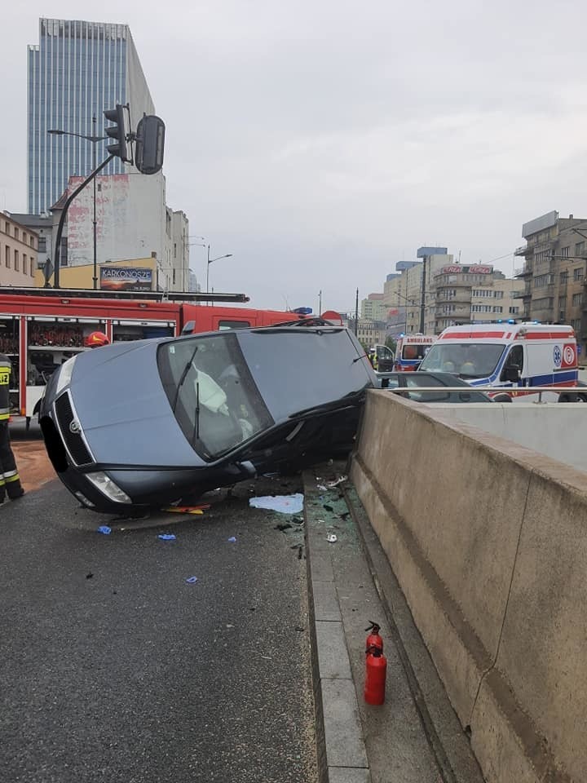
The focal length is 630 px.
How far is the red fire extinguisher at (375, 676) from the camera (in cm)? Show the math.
Edges: (376, 647), (374, 706)
Real span ≈ 26.4 cm
Span in pixels = √((376 - 374)² + (706 - 647)²) = 59 px
Depth = focal length · real span / span in pixels = 630 · 26.4 / 59 = 281.9 cm
